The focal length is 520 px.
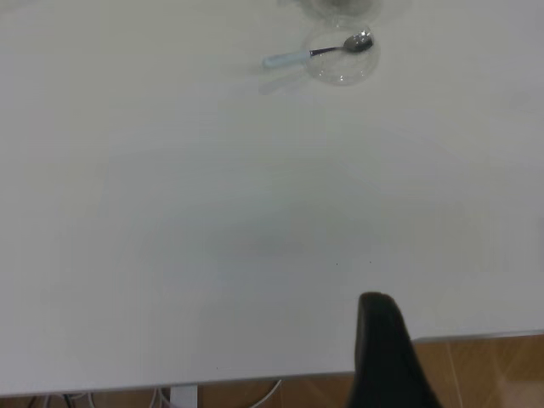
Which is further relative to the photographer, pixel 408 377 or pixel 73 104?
pixel 73 104

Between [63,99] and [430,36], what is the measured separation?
1.364 ft

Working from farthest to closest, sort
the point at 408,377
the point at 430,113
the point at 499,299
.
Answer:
1. the point at 430,113
2. the point at 499,299
3. the point at 408,377

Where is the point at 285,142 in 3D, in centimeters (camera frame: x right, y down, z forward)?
(0.8, -7.1, 54.4)

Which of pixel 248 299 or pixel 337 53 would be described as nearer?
pixel 248 299

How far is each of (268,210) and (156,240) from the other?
0.111 meters

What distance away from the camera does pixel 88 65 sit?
0.588m

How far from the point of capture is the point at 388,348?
0.321 ft

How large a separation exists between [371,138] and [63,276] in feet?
1.087

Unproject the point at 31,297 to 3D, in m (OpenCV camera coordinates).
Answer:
(-0.222, 0.080, 0.476)

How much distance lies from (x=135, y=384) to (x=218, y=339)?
0.253 ft

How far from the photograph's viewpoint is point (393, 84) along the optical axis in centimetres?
57.4

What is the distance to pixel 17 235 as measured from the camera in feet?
1.647

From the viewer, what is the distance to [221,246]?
0.495 m

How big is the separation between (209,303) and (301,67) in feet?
0.932

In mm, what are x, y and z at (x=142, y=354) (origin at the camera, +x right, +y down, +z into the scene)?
(-117, 125, 453)

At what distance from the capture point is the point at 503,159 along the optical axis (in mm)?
533

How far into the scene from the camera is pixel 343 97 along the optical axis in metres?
0.568

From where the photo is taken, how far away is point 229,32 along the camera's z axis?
0.608 m

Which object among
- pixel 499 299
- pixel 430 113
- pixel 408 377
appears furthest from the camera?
pixel 430 113

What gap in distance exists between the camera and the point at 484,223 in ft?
1.648

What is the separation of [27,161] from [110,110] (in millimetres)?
98
